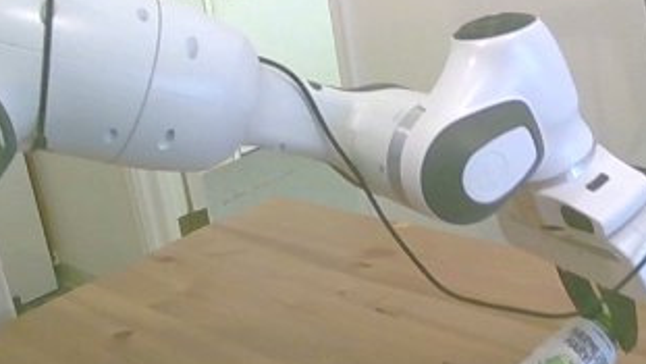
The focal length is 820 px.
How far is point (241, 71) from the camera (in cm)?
50.5
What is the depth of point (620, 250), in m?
0.648
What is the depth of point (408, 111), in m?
0.651
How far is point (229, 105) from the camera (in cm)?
49.7
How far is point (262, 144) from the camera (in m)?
0.642
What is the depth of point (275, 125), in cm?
64.1
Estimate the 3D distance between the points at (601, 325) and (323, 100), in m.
0.356
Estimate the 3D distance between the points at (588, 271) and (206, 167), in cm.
36.8
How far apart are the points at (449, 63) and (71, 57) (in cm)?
29.7
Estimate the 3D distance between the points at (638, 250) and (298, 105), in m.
0.292
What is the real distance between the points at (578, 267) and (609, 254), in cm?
5.6
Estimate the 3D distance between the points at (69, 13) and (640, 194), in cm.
44.1
